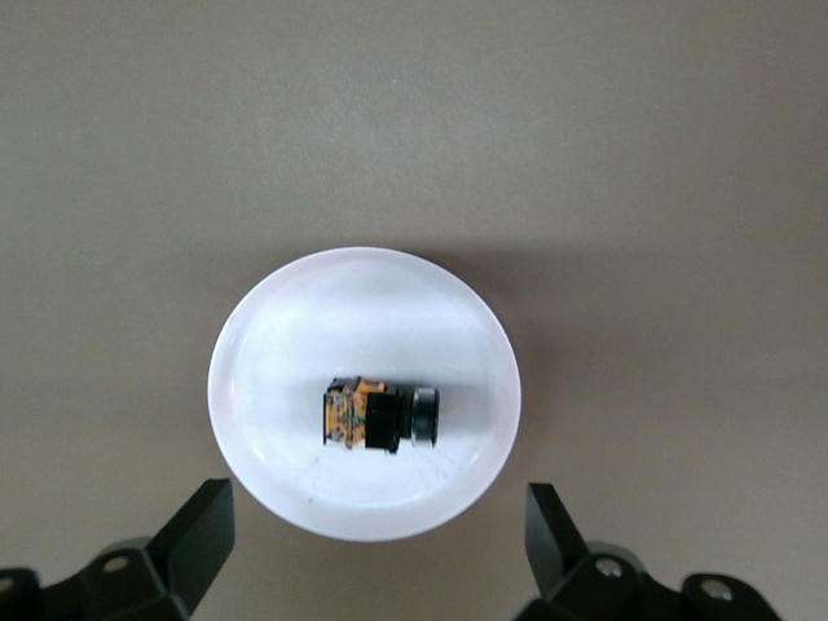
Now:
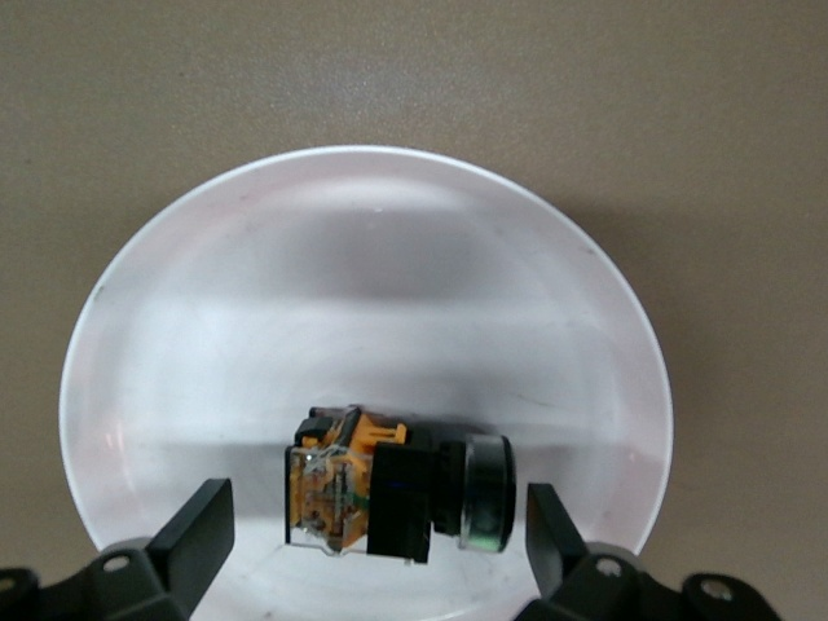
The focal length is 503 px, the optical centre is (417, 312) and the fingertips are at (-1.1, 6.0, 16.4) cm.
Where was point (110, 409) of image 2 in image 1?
[232, 377]
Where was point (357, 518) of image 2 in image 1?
[360, 429]
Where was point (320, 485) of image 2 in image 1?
[340, 413]
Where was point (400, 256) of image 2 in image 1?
[379, 296]
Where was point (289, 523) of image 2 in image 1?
[325, 431]
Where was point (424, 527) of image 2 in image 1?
[393, 433]
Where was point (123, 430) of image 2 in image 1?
[238, 387]
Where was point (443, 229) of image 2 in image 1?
[400, 282]
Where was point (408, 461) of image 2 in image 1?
[385, 401]
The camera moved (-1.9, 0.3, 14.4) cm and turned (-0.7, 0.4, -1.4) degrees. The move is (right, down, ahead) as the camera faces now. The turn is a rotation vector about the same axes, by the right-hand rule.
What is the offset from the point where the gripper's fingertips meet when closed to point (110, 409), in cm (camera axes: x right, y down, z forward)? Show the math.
Match in image 1: (232, 377)
Lens distortion: small
Without the rotation = (232, 377) rotated by (0.7, -0.4, 1.4) degrees = (227, 366)
Shift in x = 227 - 110 = 117 px
Pixels from centre = 227 - 417 = -190 px
Depth = (focal length × move right - pixels from centre × move ahead) / shift = (503 × (-1.9) - (-190) × 14.4) / 117 = (-955.7 - (-2736)) / 117 = 1780.3 / 117 = 15.2 cm
Right of the camera = (x - centre x) × depth / focal length = (110 - 417) × 15.2 / 503 = -9.3 cm
Down from the camera = (y - centre y) × depth / focal length = (409 - 312) × 15.2 / 503 = 2.9 cm
From the fingertips = (right, down, depth) - fingertips = (-9.3, 2.9, 15.2) - (-1.1, 6.0, 16.4) = (-8.2, -3.1, -1.2) cm
Between the fingers? no
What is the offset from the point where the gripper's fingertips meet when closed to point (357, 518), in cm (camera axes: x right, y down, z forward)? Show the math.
Match in image 1: (360, 429)
Lens distortion: small
Without the rotation = (360, 429) rotated by (0.7, -0.4, 1.4) degrees = (354, 421)
Shift in y = 421 - 518 = -97 px
Pixels from centre = 421 - 312 = 109 px
Depth = (focal length × move down - pixels from centre × move ahead) / shift = (503 × 0.3 - 109 × 14.4) / (-97) = (150.9 - 1569.6) / (-97) = -1418.7 / (-97) = 14.6 cm
Right of the camera = (x - centre x) × depth / focal length = (357 - 417) × 14.6 / 503 = -1.7 cm
Down from the camera = (y - centre y) × depth / focal length = (518 - 312) × 14.6 / 503 = 6.0 cm
From the fingertips = (right, down, depth) - fingertips = (-1.7, 6.0, 14.6) - (-1.1, 6.0, 16.4) = (-0.6, 0.0, -1.8) cm
Between the fingers? yes
